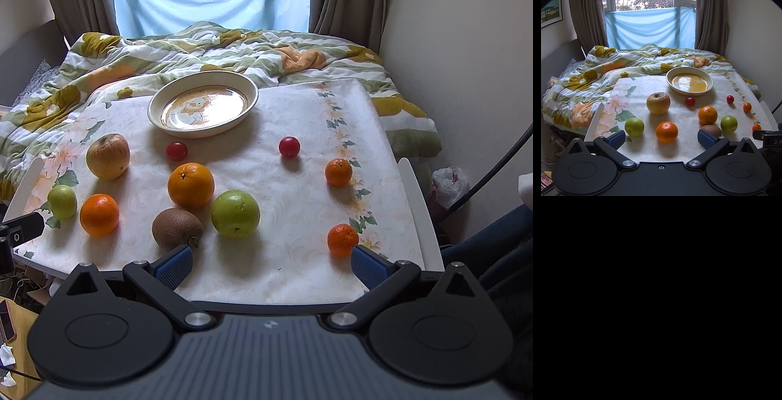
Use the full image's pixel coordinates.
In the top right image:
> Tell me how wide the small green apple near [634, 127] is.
5.2cm
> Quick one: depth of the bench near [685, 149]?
26.4cm
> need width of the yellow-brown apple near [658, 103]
6.9cm
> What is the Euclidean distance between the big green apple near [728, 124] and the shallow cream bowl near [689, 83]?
24.3cm
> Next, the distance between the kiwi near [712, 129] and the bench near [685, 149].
8.2cm
